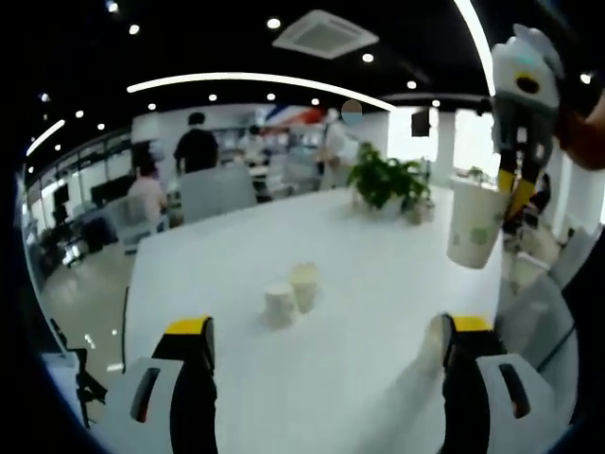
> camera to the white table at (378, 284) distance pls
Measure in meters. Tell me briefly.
From the lens, the white table at (378, 284) is about 0.476m away.
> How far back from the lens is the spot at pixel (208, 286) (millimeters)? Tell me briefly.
The spot at pixel (208, 286) sits 455mm from the camera.
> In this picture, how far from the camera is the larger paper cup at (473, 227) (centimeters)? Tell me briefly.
The depth of the larger paper cup at (473, 227) is 15.1cm.
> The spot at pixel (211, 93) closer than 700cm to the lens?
yes
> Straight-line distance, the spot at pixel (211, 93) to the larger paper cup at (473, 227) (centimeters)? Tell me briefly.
distance from the spot at pixel (211, 93) to the larger paper cup at (473, 227) is roughly 540.9cm
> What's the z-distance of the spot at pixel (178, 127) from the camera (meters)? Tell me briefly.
The distance between the lens and the spot at pixel (178, 127) is 3.282m.
